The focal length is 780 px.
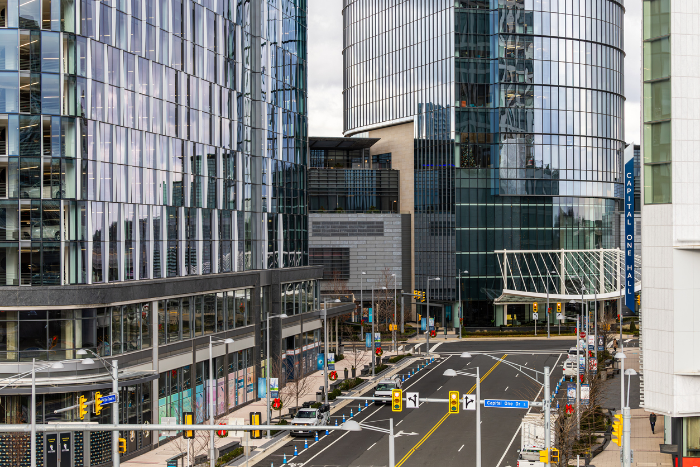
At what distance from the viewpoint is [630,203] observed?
151 ft

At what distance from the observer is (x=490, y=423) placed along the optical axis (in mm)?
52906

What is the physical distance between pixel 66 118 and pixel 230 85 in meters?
19.1

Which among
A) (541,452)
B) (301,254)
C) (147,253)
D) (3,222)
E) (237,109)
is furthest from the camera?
(301,254)

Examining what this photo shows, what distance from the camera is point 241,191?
202 ft

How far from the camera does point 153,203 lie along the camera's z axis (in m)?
50.5

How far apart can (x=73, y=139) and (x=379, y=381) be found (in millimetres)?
30148

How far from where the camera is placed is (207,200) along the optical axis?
5653 centimetres

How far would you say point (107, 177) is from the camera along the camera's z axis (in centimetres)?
4584

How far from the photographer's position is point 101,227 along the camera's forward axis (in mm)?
45219

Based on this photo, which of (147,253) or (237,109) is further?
(237,109)

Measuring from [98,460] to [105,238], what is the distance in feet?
40.7

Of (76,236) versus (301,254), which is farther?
(301,254)

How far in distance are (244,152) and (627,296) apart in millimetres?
30569

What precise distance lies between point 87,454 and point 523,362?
156 feet

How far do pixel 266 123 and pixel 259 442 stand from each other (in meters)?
28.2

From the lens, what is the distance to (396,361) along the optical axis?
79.7 metres

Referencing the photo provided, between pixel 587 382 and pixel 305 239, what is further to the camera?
pixel 305 239

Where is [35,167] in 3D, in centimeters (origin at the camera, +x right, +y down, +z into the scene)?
(-1695, -353, 4219)

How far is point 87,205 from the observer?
145 ft

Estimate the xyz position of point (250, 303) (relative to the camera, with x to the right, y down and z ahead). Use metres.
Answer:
(-7.94, 5.58, 62.38)

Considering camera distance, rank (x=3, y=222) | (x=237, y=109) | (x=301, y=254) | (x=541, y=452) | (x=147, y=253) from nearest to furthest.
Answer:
(x=541, y=452)
(x=3, y=222)
(x=147, y=253)
(x=237, y=109)
(x=301, y=254)

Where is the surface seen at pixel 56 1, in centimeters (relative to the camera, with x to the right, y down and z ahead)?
(-1582, -1248, 4222)
